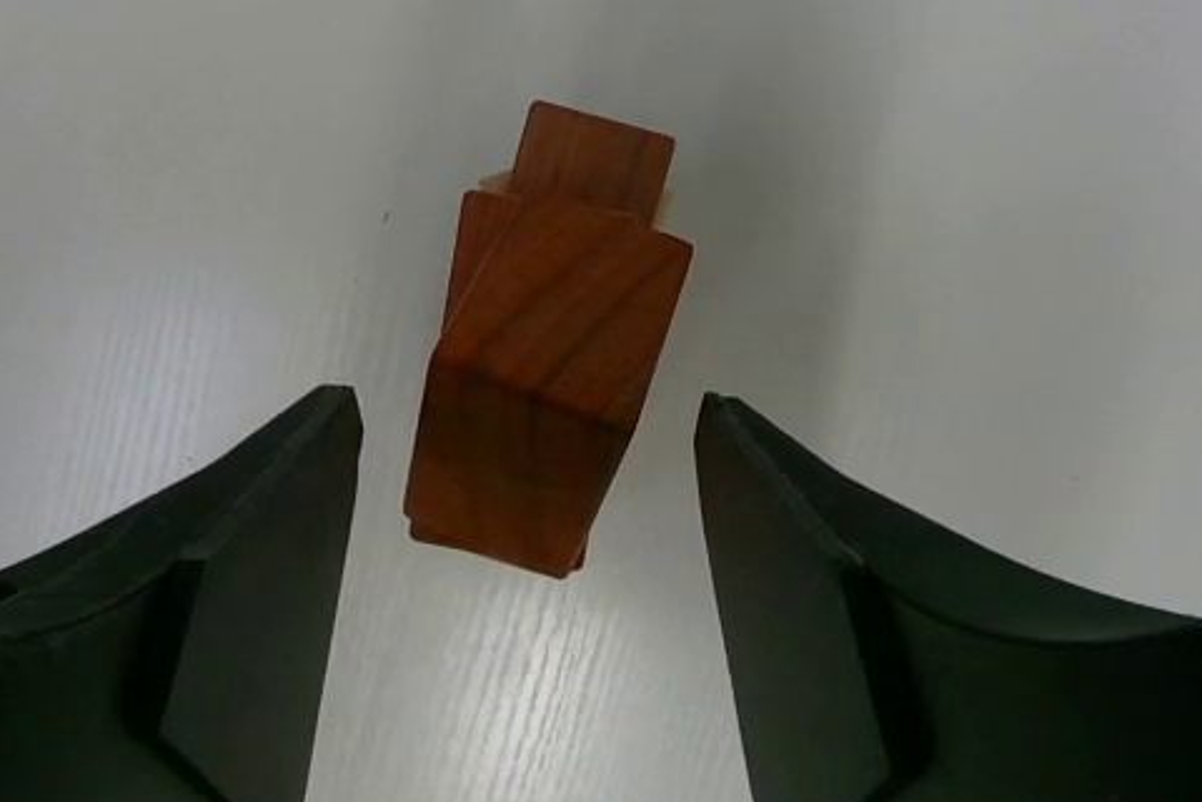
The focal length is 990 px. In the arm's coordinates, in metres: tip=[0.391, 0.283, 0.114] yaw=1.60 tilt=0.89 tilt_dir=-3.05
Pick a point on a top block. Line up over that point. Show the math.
Top block: pixel (549, 377)
Going straight down, the gripper lands at: (518, 428)
Gap right in the picture: about 0.005 m
Gap up in the picture: about 0.009 m
Picture right, in the arm's axes = (cos(yaw), sin(yaw)) = (cos(1.60), sin(1.60)) = (-0.029, 1.000)
Picture up, in the arm's axes = (-sin(yaw), cos(yaw)) = (-1.000, -0.029)
Move = gap right * picture right + gap up * picture up = 0.005 * (-0.029, 1.000) + 0.009 * (-1.000, -0.029) = (-0.009, 0.005) m
Target = tip + move = (0.391, 0.283) + (-0.009, 0.005) = (0.382, 0.288) m
Length of the move = sqrt((-0.009)^2 + 0.005^2) = 0.010 m
Already lined up (within 0.02 m)? 0.010 < 0.02, so yes
